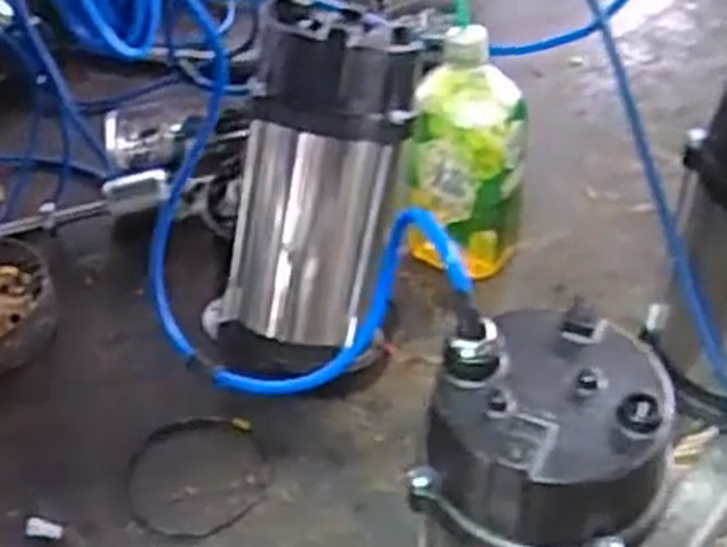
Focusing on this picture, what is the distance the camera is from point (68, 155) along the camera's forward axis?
0.978 metres

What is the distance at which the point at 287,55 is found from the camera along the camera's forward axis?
2.356ft

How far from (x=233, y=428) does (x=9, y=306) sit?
23.5 cm

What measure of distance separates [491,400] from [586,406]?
44 millimetres

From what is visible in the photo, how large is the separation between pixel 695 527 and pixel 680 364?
119 millimetres

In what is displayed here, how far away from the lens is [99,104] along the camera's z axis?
1.100 metres

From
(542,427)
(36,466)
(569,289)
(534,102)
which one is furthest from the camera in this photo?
(534,102)

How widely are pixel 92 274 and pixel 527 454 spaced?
570 millimetres

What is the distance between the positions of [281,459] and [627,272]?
12.72 inches

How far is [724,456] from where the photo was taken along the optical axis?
77.0 cm

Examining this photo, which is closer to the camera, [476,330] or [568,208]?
[476,330]

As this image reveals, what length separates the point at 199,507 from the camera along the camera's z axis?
76.0 cm

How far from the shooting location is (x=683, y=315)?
0.774 meters

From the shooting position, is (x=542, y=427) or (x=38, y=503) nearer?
(x=542, y=427)

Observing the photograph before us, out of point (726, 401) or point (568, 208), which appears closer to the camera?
point (726, 401)

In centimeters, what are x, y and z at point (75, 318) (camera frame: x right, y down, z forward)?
(-25.4, 4.0, 91.1)

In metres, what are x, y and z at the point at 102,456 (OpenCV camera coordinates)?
(-0.203, 0.142, 0.804)

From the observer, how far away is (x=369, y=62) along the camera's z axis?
0.709m

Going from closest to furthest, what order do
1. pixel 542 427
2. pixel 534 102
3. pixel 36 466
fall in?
pixel 542 427
pixel 36 466
pixel 534 102

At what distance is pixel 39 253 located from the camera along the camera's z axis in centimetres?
94.2

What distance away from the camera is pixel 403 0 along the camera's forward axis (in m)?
1.224

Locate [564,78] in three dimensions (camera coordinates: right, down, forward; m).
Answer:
(0.200, -0.194, 1.073)

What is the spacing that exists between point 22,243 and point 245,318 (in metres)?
0.284
